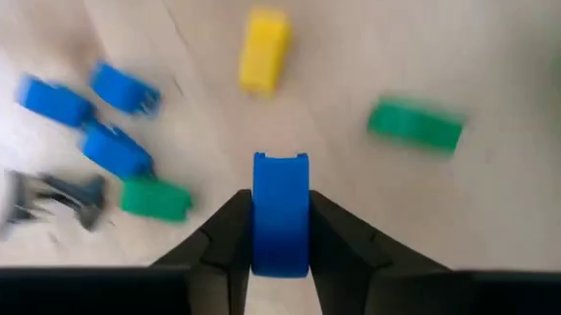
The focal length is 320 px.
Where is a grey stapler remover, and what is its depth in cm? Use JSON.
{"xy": [49, 196], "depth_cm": 20.3}
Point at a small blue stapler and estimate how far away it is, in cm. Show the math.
Pixel: (280, 187)
Edge pixels: (280, 158), (280, 276)
Size in the image = 276 - 158 = 118 px
Physical size ~ 3.4 cm
Distance = focal length * physical size / size in the image = 320 * 3.4 / 118 = 9.2 cm
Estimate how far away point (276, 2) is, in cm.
16.8
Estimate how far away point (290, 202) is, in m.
0.092
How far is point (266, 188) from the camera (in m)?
0.093
